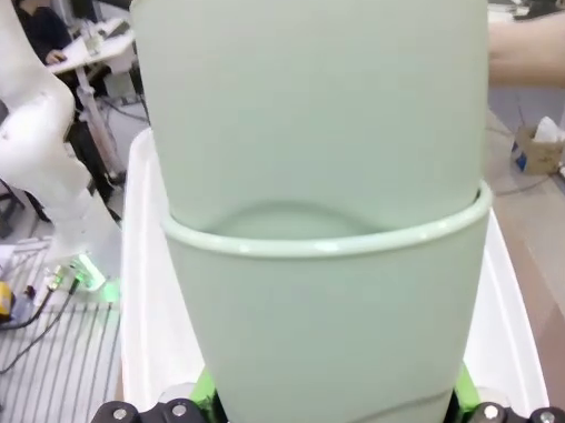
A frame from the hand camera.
Input: Which object lies further away from the lens, point (185, 68) or point (12, 408)?
Output: Point (12, 408).
Input: depth of point (496, 174)
Output: 2.084 metres.
Input: What is the distance between point (483, 412) and point (12, 408), measured point to point?
Output: 0.815 metres.
Input: Range to point (306, 284)?
Output: 0.066 metres.
Input: What is the distance between point (185, 68) and point (496, 174), measured point to point?
Output: 2.387 metres.
Input: What is the distance between the camera and point (440, 184)?
Output: 0.067 metres.
Input: Where along the depth axis is point (99, 241), counting from the camera?
Output: 0.734 metres.
